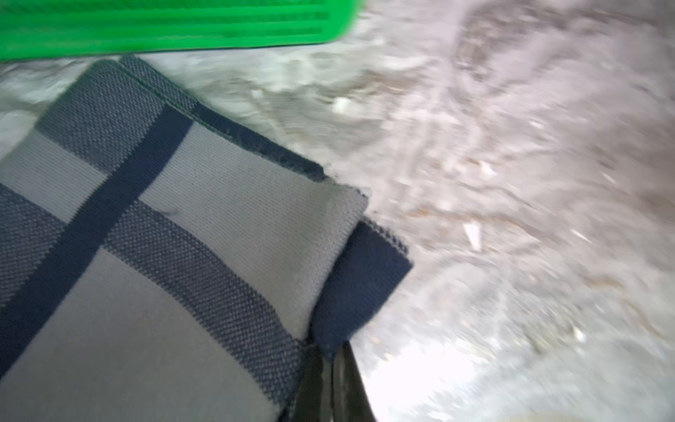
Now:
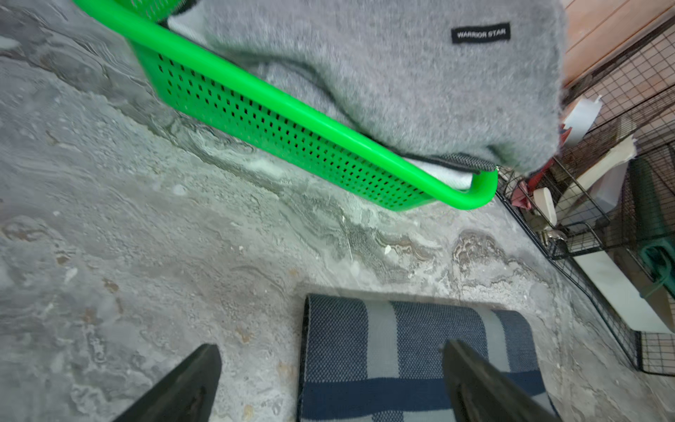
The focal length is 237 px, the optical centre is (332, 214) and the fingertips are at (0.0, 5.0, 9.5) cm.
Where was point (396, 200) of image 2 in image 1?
[314, 14]
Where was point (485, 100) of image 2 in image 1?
out of view
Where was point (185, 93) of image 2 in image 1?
out of view
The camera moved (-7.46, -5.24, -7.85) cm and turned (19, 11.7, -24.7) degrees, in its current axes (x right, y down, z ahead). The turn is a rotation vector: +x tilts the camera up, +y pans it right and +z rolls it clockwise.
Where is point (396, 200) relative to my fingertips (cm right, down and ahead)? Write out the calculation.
Same point in image 1: (314, 14)
Lens distortion: small
Corrected for the turn = (314, 14) rotated by (-19, -11.7, 24.7) degrees = (329, 119)
Disparity in y = 119 − 200 = -81 px
Pixels from centre = 119 − 214 = -95 px
Depth = (focal length × move down − pixels from centre × move ahead) / disparity = (237 × (-5.24) − (-95) × (-7.85)) / (-81) = (-1241.88 − 745.75) / (-81) = -1987.63 / (-81) = 24.5 cm
Right of the camera ≈ 6.6 cm
Down from the camera ≈ -1.3 cm
Offset = (right, down, depth) − fingertips = (6.6, -1.3, 24.5) − (0.0, 5.0, 9.5) = (6.6, -6.3, 15.0) cm
Between the fingers? no
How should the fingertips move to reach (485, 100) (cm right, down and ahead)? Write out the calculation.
Same point in image 1: out of view, so can't triangulate
Depth by eye ≈ 19.6 cm
Right of the camera ≈ 12.7 cm
Down from the camera ≈ -8.9 cm
Offset = (right, down, depth) − fingertips = (12.7, -8.9, 19.6) − (0.0, 5.0, 9.5) = (12.7, -13.9, 10.1) cm
Between the fingers? no
